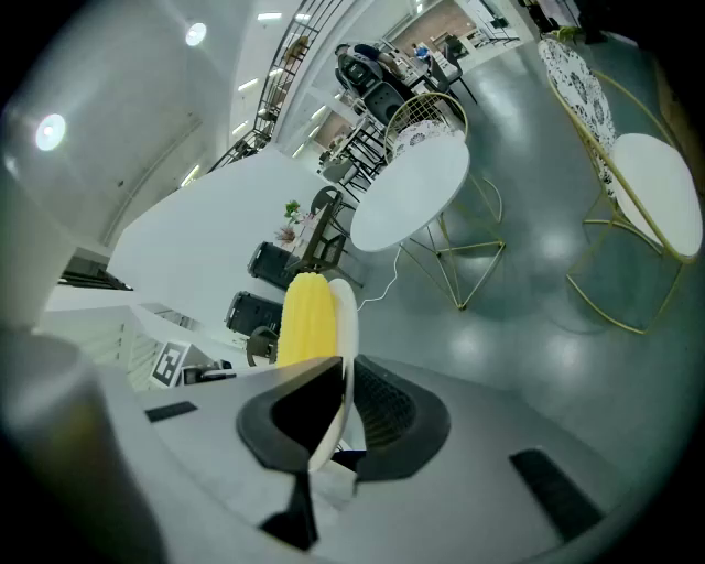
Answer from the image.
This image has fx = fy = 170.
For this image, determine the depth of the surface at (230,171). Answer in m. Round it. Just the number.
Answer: 2.65
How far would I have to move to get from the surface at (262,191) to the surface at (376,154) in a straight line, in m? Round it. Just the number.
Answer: 2.28
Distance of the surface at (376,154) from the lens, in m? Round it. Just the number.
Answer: 2.48
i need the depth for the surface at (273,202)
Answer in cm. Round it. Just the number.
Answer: 297
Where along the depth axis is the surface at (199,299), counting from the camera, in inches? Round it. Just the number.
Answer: 87
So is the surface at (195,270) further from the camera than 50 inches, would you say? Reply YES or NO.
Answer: YES
